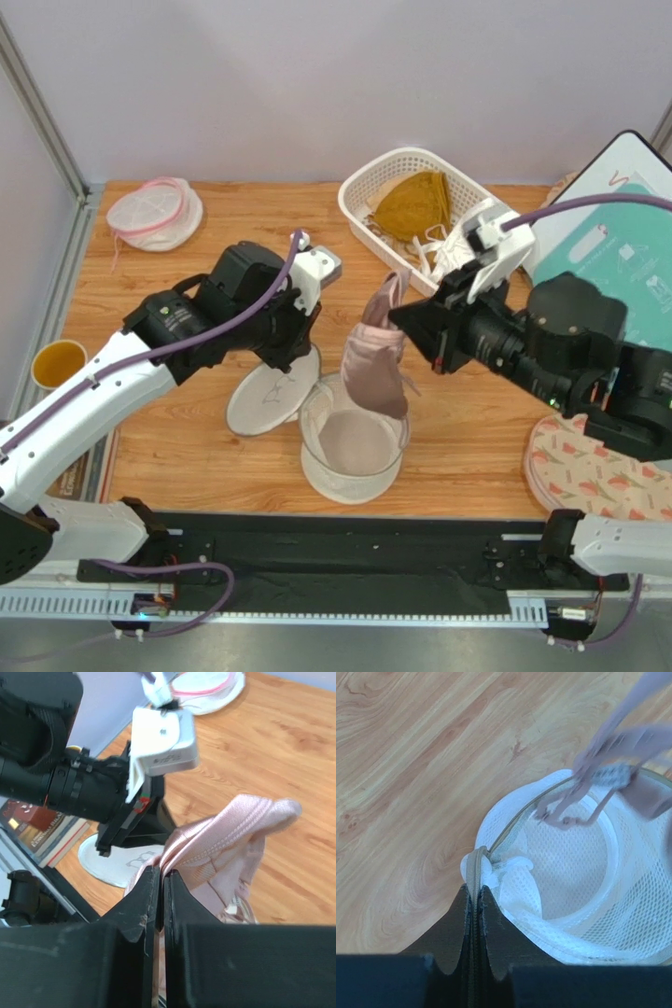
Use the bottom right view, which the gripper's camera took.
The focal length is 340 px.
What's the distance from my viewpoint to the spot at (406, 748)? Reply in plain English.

Estimated at 13.9 inches.

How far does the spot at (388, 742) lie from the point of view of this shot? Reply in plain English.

Maybe 13.8 inches.

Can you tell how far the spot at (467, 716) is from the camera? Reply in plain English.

Looks like 14.2 inches.

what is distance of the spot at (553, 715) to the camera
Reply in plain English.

Somewhere near 14.8 inches.

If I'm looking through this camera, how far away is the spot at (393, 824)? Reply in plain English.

Depth: 13.9 inches.

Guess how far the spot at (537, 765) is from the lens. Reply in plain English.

That's 14.8 inches.

